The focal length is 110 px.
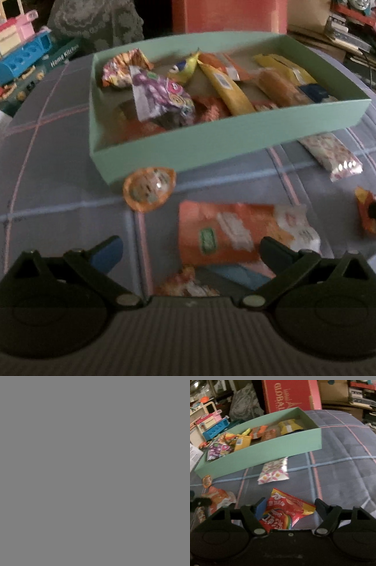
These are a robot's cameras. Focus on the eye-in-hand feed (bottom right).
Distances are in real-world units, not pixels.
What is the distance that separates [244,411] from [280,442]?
0.966 m

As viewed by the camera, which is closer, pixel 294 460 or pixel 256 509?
pixel 256 509

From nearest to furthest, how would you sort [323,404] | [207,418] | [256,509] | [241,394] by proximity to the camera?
[256,509] < [323,404] < [207,418] < [241,394]

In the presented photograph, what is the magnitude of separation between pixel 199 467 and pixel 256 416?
82.0 cm

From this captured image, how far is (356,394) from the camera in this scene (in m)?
0.424

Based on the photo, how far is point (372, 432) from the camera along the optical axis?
0.260m

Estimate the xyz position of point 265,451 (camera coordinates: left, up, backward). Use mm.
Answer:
(39, 49, -236)

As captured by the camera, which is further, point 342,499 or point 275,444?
point 275,444

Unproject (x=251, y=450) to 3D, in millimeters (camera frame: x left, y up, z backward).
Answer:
(72, 50, -232)

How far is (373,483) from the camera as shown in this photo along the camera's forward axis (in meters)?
0.145

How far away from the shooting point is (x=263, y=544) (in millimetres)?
45

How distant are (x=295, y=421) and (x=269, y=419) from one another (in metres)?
0.109

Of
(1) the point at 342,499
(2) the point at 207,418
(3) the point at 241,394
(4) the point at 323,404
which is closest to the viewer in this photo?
(1) the point at 342,499

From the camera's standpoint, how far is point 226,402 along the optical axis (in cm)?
101.3

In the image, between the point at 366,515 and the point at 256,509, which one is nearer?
the point at 366,515

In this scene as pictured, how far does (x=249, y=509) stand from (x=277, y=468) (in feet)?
0.441

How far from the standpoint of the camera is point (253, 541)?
4.7cm

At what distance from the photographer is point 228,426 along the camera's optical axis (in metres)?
0.900

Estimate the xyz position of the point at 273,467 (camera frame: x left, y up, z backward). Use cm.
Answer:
(2.0, 1.0, -21.8)

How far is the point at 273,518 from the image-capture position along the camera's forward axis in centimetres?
11.9

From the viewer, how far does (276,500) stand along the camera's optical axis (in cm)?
13.6

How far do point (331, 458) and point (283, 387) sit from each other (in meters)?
0.553

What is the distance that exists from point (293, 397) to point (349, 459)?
516mm
